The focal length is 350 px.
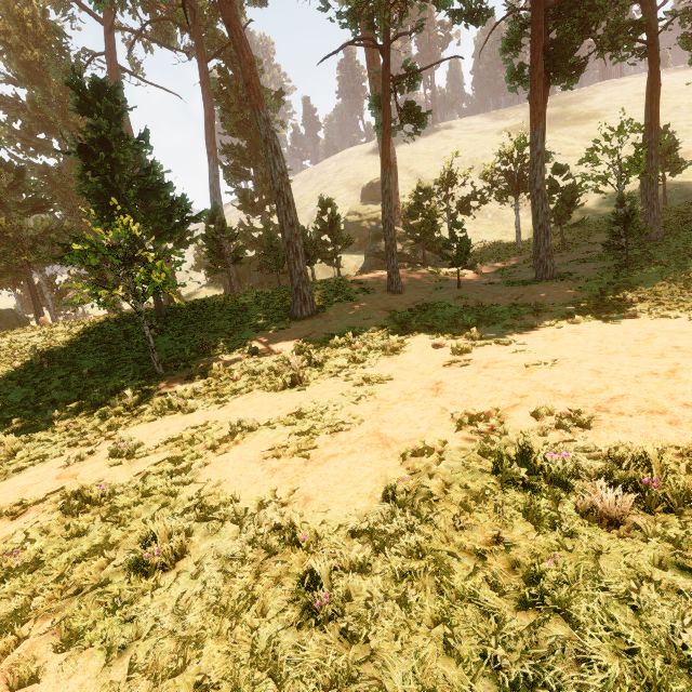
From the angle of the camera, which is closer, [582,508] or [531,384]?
[582,508]

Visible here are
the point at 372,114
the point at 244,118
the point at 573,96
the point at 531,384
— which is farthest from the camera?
the point at 573,96

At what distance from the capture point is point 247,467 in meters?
5.37

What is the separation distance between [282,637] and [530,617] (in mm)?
1778

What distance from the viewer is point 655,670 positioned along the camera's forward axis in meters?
1.83

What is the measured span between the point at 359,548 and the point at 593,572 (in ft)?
5.98

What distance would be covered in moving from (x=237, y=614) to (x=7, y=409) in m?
13.6

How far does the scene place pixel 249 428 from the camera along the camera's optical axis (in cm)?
680

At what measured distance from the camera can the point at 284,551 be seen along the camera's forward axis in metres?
3.46

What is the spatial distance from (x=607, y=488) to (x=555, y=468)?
1.44 ft

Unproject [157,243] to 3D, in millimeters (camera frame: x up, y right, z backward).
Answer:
(5177, -9560, -17531)

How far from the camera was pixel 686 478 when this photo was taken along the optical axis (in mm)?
3234

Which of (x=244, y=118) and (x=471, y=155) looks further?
(x=471, y=155)

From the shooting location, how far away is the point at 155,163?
17.6 metres

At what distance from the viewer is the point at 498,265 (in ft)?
88.7

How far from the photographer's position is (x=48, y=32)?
3834 centimetres

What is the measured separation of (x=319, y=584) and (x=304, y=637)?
1.17ft

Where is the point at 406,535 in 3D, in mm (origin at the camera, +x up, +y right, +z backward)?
(-1740, 550, -3172)

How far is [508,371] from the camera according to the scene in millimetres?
7266

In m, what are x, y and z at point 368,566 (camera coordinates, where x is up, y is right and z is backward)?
(-1.95, 0.20, -3.07)

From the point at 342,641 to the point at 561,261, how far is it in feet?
85.4

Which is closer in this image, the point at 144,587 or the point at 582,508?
the point at 582,508

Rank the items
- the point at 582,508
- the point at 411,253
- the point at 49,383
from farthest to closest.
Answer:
1. the point at 411,253
2. the point at 49,383
3. the point at 582,508
